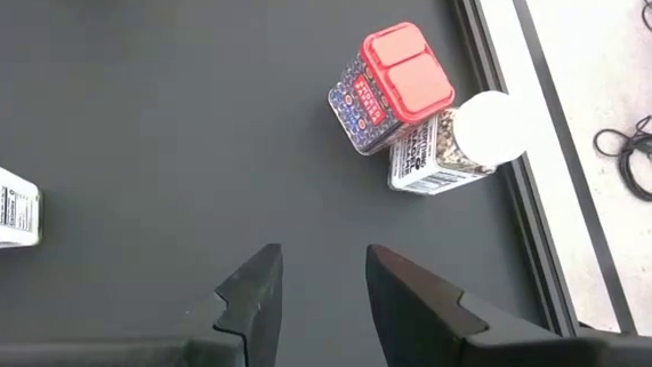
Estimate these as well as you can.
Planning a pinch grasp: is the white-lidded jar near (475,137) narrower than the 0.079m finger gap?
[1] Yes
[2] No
[1] Yes
